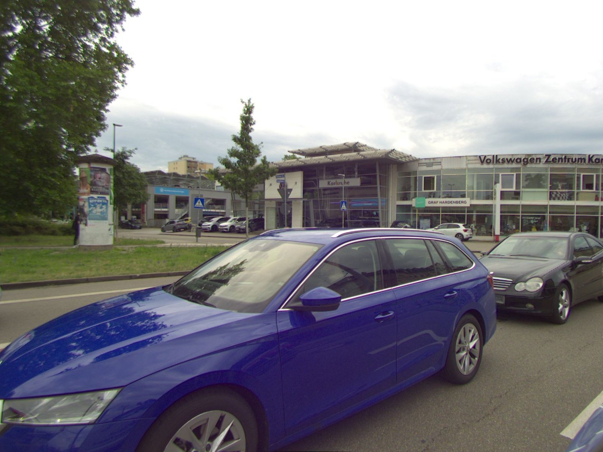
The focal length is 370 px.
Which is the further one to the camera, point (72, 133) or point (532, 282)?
point (72, 133)

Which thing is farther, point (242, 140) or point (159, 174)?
point (159, 174)

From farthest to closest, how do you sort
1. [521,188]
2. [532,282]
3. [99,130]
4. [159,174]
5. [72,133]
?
[159,174], [521,188], [99,130], [72,133], [532,282]

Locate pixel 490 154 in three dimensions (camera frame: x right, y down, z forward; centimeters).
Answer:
(1649, -601, 3214)

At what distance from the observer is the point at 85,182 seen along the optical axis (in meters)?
16.8

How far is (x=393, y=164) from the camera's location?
36629mm

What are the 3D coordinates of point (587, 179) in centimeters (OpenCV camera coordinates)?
(2695, -425, 3445)

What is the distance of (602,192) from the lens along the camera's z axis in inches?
1213

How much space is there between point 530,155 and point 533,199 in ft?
11.7

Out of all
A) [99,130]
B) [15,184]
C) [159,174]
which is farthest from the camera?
[159,174]

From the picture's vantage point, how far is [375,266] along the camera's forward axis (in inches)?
167

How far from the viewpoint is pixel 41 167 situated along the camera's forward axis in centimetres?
2397

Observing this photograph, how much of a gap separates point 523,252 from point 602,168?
3322 centimetres

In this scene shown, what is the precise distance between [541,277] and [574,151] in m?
32.4

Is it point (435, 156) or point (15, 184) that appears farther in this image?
point (435, 156)

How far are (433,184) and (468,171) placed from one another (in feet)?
18.6

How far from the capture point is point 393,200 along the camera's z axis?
120 feet

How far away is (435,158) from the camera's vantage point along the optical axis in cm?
3418

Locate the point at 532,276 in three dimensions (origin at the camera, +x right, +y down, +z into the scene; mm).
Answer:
(3594, 753, 5720)

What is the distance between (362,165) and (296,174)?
23.7 ft

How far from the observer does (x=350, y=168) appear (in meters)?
43.9

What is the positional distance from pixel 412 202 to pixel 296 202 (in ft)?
39.2

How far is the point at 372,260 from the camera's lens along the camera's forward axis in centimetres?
431
